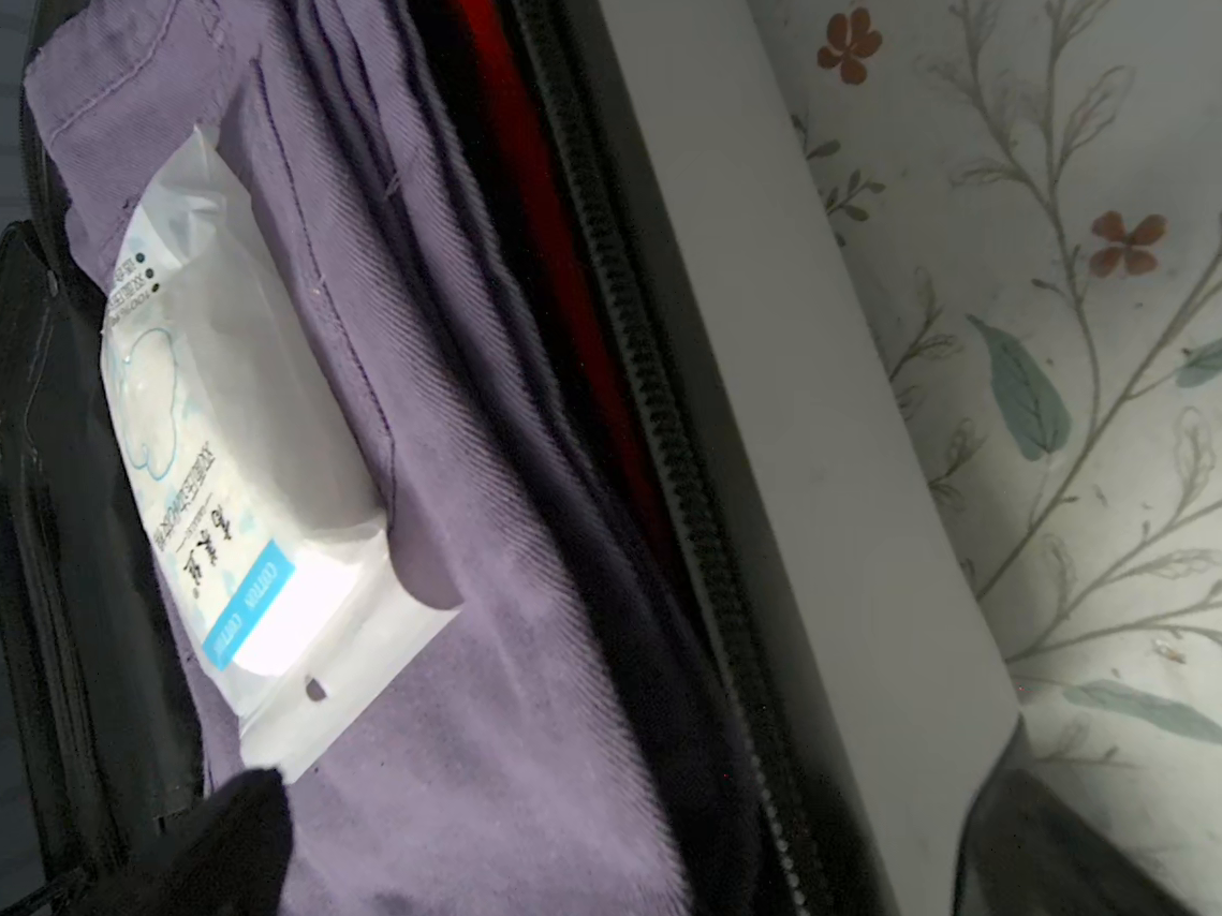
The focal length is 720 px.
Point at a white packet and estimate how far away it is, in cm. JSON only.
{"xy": [261, 512], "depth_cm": 18.8}
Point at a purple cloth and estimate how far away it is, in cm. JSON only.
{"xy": [497, 821], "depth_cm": 17.7}
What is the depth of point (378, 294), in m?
0.17
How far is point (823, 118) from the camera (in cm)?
19.3
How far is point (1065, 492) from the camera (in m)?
0.17
